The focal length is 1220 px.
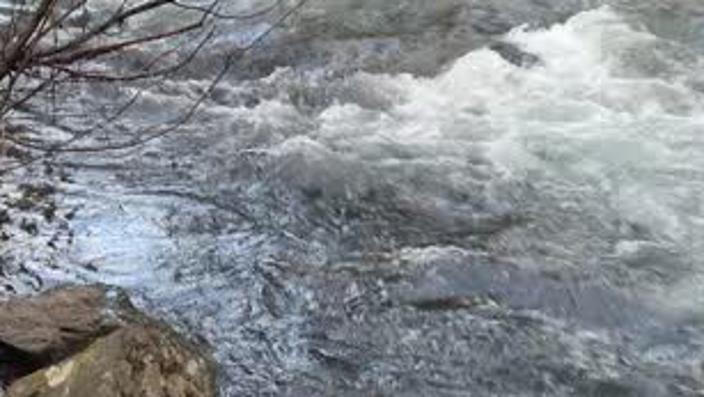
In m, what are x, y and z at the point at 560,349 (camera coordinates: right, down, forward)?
(0.73, 0.53, 4.34)

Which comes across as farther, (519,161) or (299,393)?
(519,161)

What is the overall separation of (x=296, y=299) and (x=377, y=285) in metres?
0.33

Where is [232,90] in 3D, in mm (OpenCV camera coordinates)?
(-708, -640, 7229)

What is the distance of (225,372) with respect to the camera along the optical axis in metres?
4.18

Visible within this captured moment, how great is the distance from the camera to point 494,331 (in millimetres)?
4441

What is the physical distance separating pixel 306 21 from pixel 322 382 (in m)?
4.89

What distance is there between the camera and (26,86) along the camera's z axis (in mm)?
6727

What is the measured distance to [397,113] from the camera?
687cm

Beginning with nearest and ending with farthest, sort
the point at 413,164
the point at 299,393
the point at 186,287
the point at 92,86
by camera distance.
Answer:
the point at 299,393
the point at 186,287
the point at 413,164
the point at 92,86

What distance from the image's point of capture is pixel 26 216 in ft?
17.6

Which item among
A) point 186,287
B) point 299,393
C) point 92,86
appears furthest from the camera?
point 92,86

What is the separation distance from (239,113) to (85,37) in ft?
11.6

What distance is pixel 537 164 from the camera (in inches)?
238

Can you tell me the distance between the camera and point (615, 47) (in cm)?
784

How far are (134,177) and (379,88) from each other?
1.93 m

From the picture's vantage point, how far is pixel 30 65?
3373mm

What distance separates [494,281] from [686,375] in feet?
2.98

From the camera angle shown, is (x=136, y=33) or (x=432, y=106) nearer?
(x=432, y=106)

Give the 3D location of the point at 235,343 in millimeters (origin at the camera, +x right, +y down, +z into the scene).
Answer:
(-415, 511, 4389)

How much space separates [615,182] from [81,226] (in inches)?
97.8

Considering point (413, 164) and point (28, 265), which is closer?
point (28, 265)

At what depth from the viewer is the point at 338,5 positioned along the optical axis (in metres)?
9.04
